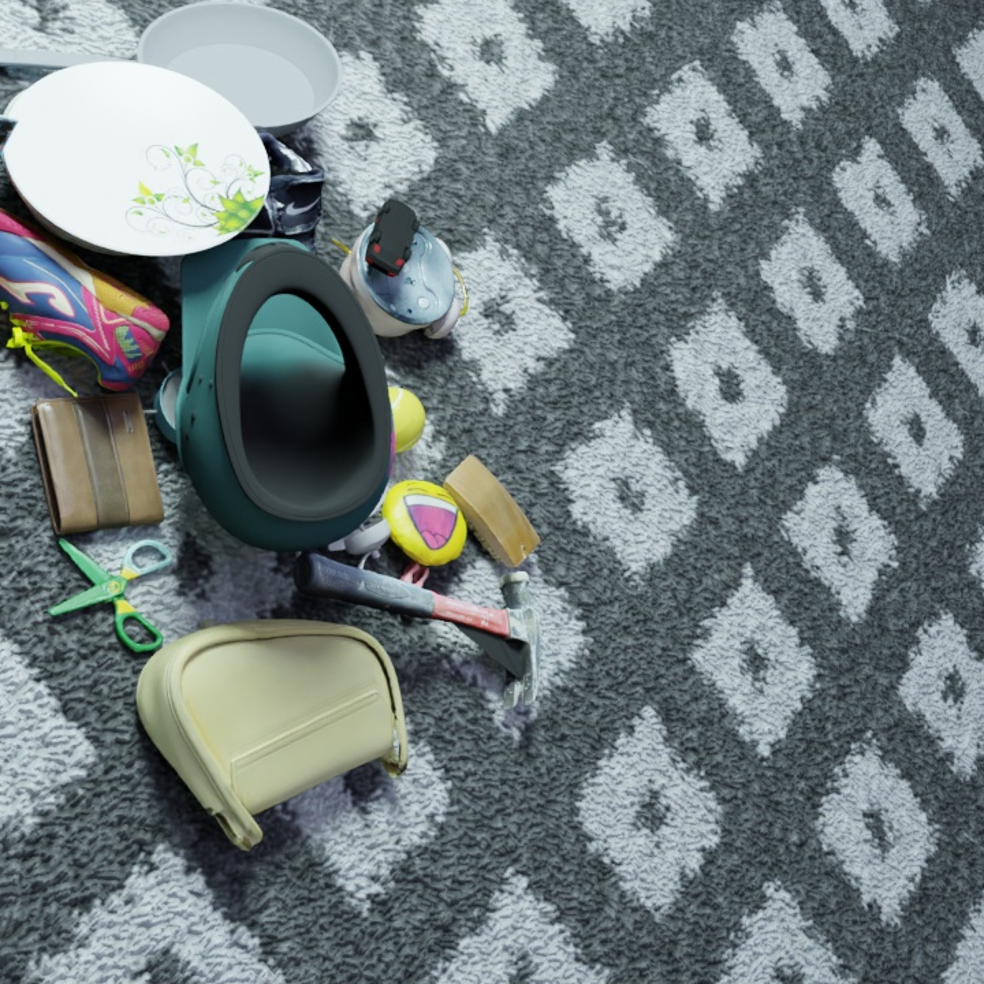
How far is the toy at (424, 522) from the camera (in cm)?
123.3
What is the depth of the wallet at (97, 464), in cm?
108.9
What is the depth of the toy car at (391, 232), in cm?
124.4
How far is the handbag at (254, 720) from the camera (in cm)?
108.5
